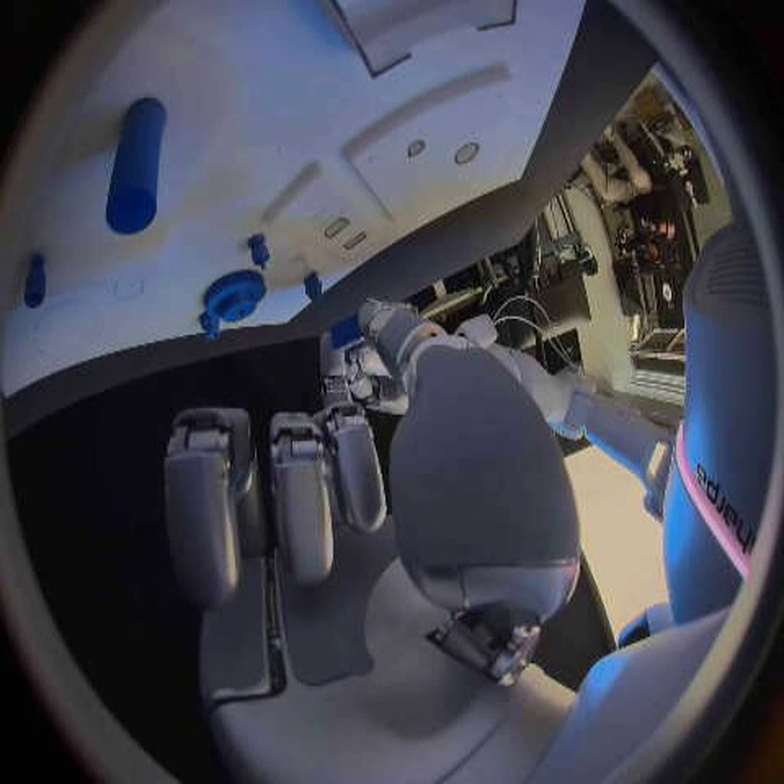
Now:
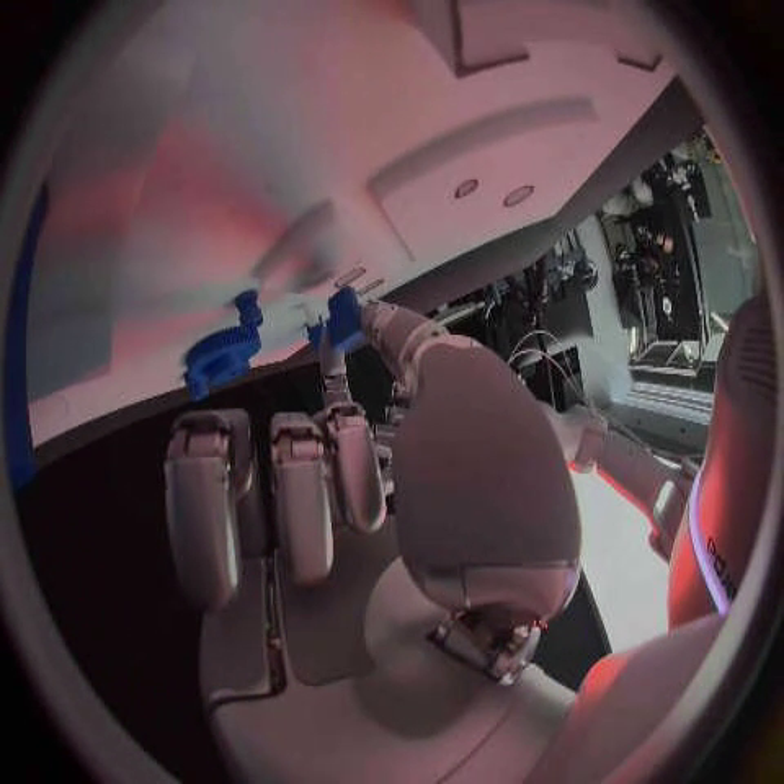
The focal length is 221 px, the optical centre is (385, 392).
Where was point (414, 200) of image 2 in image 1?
[377, 159]
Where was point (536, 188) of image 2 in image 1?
[481, 146]
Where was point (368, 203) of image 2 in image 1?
[345, 165]
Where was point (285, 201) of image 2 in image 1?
[288, 162]
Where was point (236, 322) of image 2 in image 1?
[246, 263]
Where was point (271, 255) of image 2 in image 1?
[278, 203]
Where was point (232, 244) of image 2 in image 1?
[252, 191]
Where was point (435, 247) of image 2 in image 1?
[407, 205]
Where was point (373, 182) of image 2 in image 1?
[347, 149]
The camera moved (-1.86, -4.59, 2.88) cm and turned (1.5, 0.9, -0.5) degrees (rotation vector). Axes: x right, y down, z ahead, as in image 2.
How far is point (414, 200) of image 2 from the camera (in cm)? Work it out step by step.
In image 1: (377, 159)
Lens distortion: too large to triangulate
Estimated depth ≈ 8.4 cm
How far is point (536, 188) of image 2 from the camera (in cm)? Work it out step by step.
In image 1: (481, 146)
Lens distortion: too large to triangulate
Estimated depth ≈ 9.7 cm
